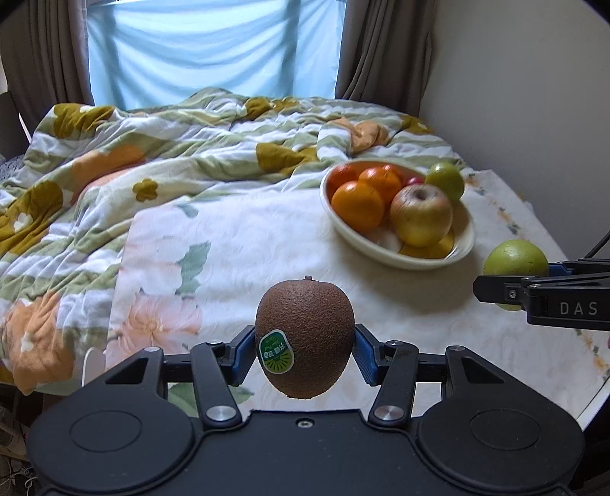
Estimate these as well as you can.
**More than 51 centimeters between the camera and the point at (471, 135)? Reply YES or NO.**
YES

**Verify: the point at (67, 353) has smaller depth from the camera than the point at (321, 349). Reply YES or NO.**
NO

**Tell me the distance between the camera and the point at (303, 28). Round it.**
104 centimeters

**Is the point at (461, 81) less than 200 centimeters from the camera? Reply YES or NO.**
YES

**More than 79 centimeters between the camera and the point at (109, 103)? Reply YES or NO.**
YES

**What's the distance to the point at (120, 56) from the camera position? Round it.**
86 centimeters

